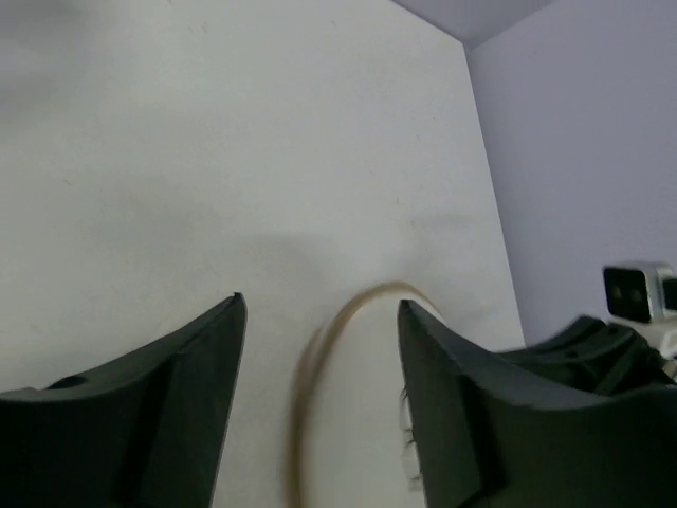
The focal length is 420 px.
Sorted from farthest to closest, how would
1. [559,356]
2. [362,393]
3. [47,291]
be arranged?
1. [362,393]
2. [559,356]
3. [47,291]

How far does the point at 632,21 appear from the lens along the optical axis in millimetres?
609

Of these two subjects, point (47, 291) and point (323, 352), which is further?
point (323, 352)

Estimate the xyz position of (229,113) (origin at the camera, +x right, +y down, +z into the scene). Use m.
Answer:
(-0.096, -0.127, 0.365)

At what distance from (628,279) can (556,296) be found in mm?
445

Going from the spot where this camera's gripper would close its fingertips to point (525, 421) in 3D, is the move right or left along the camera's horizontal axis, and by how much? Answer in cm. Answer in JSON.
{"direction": "right", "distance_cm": 2.8}

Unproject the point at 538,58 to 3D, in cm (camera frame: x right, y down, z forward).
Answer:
(34.7, -34.0, 70.3)

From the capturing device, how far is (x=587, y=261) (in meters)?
0.673

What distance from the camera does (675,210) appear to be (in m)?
0.588

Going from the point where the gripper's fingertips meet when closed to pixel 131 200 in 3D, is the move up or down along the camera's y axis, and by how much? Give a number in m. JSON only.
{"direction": "up", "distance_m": 0.058}

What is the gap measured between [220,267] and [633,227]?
621 mm

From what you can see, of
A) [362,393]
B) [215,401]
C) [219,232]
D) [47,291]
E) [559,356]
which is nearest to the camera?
[215,401]

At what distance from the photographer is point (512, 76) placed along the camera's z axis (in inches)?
29.03

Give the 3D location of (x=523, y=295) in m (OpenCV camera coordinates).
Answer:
(0.340, 0.071, 0.753)

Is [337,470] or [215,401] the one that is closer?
[215,401]

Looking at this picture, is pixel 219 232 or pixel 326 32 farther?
pixel 326 32

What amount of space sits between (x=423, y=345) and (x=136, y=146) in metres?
0.282

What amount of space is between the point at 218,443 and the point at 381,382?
346mm

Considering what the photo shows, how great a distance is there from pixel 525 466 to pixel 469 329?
0.558 m

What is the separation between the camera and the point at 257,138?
1.257ft

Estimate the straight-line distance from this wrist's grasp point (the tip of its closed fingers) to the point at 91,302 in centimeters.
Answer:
19.3

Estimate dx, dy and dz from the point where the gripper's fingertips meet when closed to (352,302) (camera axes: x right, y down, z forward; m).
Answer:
(0.022, 0.029, 0.282)

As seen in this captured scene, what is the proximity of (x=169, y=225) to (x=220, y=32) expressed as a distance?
0.637ft

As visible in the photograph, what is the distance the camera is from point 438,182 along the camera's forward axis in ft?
1.950

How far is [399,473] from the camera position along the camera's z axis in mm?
437

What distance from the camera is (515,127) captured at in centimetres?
74.1

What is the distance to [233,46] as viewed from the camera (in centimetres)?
38.2
